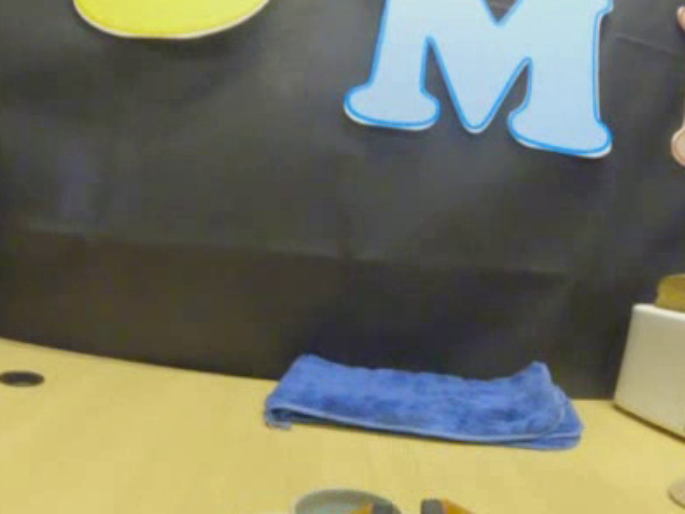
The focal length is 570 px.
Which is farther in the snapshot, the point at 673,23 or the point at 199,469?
the point at 673,23

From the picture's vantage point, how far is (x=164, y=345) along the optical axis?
0.723m

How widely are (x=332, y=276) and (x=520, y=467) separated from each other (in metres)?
0.354

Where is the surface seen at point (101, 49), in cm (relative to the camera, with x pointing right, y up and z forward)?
(-33.3, 31.8, 66.1)

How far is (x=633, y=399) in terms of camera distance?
2.188 ft

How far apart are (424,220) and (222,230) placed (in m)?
0.258

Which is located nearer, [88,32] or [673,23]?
[88,32]

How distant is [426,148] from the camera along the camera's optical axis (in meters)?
0.700

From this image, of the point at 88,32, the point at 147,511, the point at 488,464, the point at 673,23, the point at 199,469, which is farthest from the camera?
the point at 673,23

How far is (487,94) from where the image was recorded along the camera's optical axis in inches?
27.46

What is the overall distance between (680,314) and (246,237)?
1.843ft

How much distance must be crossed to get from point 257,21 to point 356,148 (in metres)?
0.241

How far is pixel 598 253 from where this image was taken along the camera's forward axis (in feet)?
2.379

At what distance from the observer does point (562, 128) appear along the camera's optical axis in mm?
707

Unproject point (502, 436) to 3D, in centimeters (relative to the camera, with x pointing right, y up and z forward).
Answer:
(17.1, -22.2, 55.8)

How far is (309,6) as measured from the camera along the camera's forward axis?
0.682 metres

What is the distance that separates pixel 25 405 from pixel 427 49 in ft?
2.280

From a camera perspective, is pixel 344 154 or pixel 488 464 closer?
pixel 488 464

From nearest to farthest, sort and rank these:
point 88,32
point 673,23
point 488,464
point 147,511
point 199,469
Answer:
point 147,511, point 199,469, point 488,464, point 88,32, point 673,23

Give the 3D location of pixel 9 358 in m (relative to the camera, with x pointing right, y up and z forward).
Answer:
(-0.467, -0.156, 0.666)

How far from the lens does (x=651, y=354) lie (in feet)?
2.116

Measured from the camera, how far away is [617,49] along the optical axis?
0.713 metres

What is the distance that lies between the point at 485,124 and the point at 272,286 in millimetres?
368
